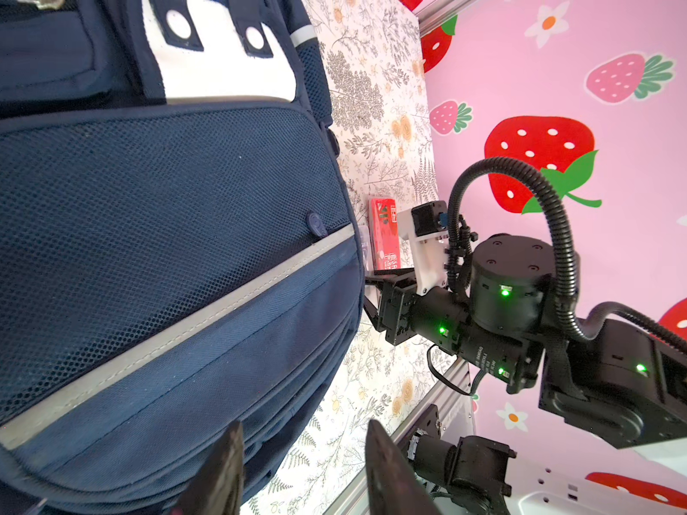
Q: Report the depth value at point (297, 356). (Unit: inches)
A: About 7.4 in.
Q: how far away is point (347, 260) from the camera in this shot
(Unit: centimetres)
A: About 24.1 cm.
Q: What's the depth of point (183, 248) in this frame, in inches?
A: About 5.7 in.
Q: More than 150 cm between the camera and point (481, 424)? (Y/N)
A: N.
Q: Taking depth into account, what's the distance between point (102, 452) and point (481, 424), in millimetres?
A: About 859 mm.
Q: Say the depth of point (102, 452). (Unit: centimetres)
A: About 11.0 cm.
